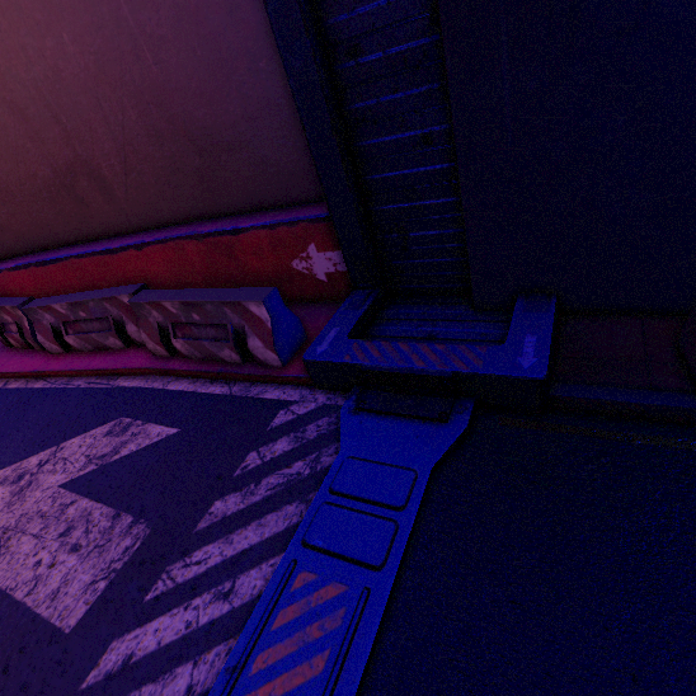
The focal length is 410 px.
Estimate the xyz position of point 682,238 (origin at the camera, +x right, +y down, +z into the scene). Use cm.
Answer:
(287, -94, 337)

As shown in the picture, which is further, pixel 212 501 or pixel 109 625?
pixel 212 501

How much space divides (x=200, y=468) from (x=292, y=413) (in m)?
1.09

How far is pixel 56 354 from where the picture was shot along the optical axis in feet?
24.0

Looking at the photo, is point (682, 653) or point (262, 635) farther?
point (262, 635)

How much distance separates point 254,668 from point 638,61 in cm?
487

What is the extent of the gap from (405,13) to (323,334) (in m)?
3.14

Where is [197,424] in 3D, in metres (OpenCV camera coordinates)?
(-1.76, 0.90, 4.85)

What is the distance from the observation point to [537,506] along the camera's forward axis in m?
2.92

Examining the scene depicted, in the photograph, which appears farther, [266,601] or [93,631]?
[93,631]

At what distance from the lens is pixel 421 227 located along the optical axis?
186 inches

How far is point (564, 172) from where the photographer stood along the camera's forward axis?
3.44 meters

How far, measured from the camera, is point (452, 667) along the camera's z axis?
92.2 inches

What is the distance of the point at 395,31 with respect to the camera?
12.0 feet

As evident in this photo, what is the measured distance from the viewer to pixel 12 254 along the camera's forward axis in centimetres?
862

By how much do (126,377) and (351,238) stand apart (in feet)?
13.2

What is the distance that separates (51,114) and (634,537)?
29.0 feet

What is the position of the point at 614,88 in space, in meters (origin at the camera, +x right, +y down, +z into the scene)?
(2.00, -1.94, 2.97)

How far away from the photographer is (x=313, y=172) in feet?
18.0

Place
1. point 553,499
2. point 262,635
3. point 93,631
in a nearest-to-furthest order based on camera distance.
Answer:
point 262,635 < point 553,499 < point 93,631

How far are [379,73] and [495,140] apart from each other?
4.44ft

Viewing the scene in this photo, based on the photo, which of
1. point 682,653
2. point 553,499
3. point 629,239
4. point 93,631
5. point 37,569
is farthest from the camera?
point 37,569

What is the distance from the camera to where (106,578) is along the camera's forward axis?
3.54m
